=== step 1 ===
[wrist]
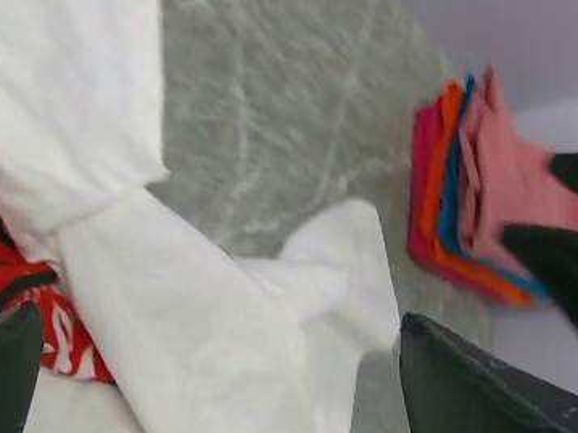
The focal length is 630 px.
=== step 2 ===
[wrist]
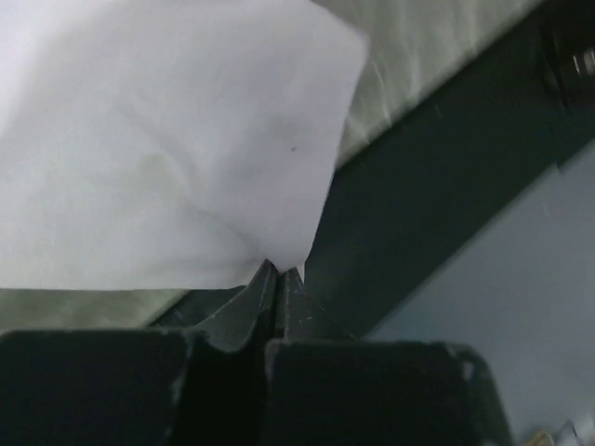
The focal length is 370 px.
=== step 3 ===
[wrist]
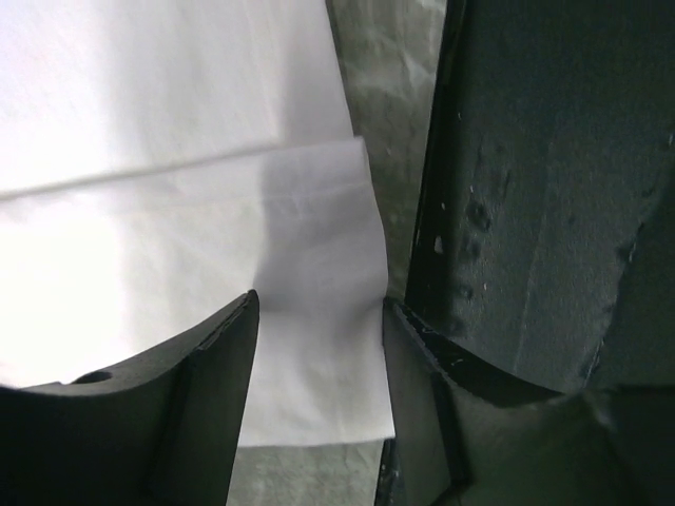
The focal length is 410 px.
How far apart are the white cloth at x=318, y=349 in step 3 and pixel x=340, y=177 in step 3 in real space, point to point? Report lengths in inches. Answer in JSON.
{"estimate_in": 3}
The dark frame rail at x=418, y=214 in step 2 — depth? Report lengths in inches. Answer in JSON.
{"estimate_in": 10}
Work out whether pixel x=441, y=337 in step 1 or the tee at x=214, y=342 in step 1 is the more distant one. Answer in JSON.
{"estimate": "tee at x=214, y=342 in step 1"}
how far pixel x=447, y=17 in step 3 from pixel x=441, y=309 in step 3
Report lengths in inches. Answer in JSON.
{"estimate_in": 4}
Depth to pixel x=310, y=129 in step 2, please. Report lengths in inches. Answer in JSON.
{"estimate_in": 8}
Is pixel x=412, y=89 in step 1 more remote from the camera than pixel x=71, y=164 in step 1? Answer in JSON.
{"estimate": true}
